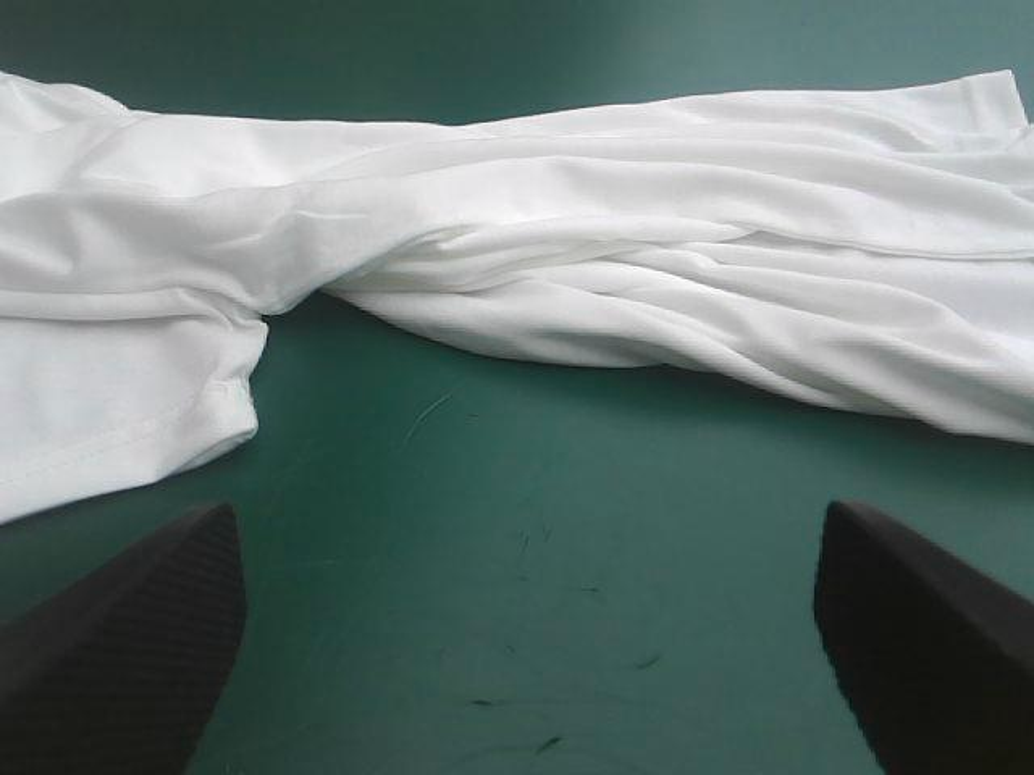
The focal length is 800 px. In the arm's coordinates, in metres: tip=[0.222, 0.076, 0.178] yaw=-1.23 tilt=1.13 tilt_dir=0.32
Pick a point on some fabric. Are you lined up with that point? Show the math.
Fabric: pixel (824, 249)
Where the gripper would land, going straight down: (496, 758)
Gap right in the picture: about 0.125 m
Gap up in the picture: about 0.192 m
Picture right, in the arm's axes = (cos(yaw), sin(yaw)) = (cos(-1.23), sin(-1.23)) = (0.334, -0.942)
Picture up, in the arm's axes = (-sin(yaw), cos(yaw)) = (0.942, 0.334)
Move = gap right * picture right + gap up * picture up = 0.125 * (0.334, -0.942) + 0.192 * (0.942, 0.334) = (0.223, -0.054) m
Target = tip + move = (0.222, 0.076) + (0.223, -0.054) = (0.445, 0.022) m
Length of the move = sqrt(0.223^2 + (-0.054)^2) = 0.229 m
Lined up (within 0.02 m)? 0.229 >= 0.02, so no
